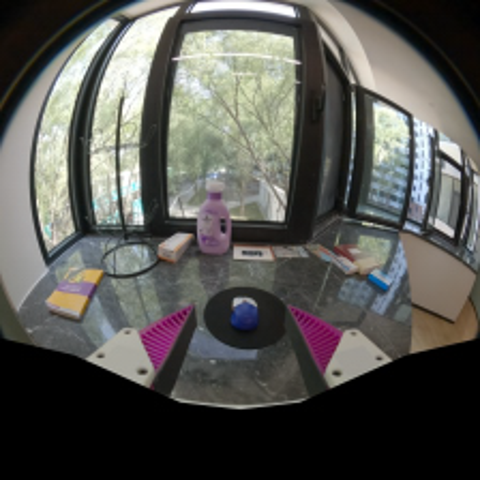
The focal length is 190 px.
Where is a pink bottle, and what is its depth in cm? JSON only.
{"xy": [213, 217], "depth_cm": 65.7}
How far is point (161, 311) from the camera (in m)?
0.427
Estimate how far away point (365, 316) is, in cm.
42.5
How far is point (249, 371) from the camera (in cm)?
29.9
